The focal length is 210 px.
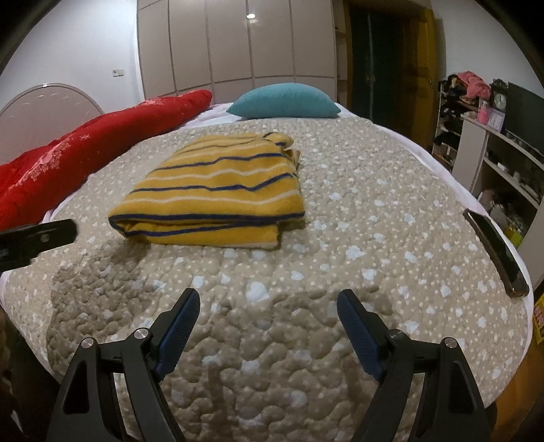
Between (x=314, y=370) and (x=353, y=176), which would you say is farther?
(x=353, y=176)

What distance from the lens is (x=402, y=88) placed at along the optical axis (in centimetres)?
190.4

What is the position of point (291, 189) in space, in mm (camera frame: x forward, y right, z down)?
(182, 21, -39)

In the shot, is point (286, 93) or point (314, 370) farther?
point (286, 93)

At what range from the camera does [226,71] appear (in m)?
1.60

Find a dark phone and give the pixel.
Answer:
[496, 252]

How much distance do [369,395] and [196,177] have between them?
25.1 centimetres

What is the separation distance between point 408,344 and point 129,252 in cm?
24.7

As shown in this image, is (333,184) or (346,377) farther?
(333,184)

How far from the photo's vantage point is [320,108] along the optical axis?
2.122ft

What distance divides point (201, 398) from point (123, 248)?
0.18 meters

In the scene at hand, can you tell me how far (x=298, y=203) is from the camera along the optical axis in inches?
7.00

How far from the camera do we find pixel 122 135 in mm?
523

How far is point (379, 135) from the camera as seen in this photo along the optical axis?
452mm

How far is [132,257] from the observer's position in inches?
7.27

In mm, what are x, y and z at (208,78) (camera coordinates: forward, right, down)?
(1644, -619, -1598)

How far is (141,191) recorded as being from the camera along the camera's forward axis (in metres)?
0.20

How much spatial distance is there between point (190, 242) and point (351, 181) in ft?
0.74
